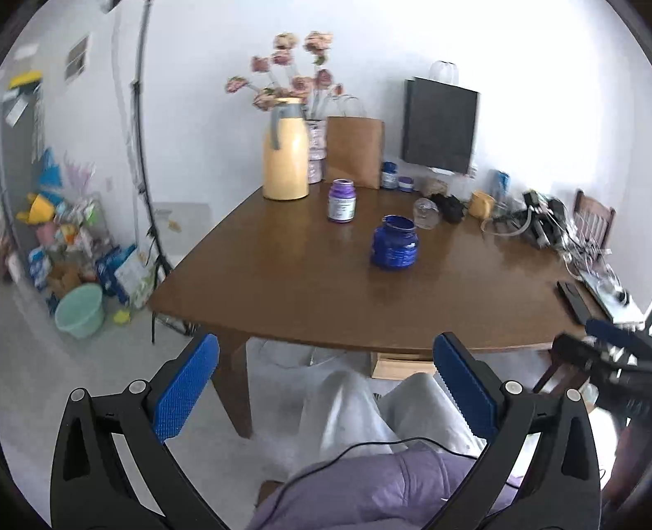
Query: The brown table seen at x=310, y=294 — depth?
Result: 0.392 m.
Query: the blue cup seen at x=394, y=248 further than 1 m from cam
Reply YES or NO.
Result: NO.
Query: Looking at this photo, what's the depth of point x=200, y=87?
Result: 0.796 m.
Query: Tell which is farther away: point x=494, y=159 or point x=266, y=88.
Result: Point x=494, y=159.
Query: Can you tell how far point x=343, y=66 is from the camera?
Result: 0.724 m.
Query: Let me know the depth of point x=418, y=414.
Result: 0.399 m.
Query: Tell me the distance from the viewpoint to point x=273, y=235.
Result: 0.545 m.
